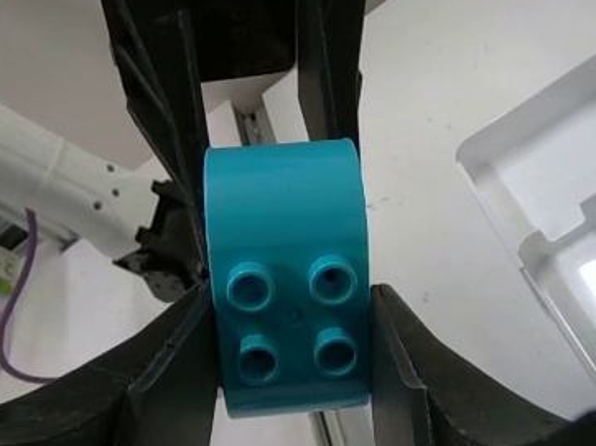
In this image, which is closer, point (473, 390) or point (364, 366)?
point (473, 390)

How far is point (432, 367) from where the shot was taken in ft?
0.30

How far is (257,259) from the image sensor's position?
128mm

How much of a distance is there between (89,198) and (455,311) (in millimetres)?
299

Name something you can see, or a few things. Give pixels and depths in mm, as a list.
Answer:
- cyan brick [282,293]: 129 mm

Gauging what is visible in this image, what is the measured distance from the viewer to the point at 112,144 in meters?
0.85

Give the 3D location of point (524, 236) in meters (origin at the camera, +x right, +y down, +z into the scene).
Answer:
(0.177, 0.010, 0.500)

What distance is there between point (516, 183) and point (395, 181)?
0.12m

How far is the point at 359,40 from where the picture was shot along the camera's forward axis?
0.580 ft

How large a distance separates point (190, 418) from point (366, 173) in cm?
54.6

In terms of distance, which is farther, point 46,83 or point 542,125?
point 46,83

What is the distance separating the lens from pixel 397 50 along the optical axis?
2.322 ft

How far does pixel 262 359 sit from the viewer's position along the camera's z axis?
0.435ft

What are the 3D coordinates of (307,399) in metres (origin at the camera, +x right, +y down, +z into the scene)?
(0.002, 0.037, 0.135)

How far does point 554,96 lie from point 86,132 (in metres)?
0.57

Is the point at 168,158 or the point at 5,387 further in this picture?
the point at 5,387

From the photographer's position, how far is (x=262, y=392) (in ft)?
0.44

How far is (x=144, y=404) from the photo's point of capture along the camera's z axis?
0.08 m
